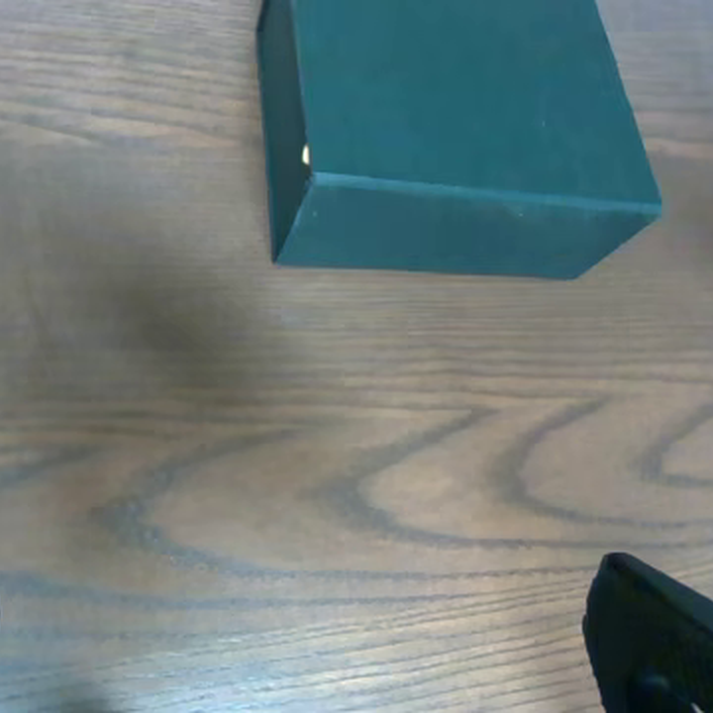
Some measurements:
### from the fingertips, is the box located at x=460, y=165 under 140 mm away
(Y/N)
N.

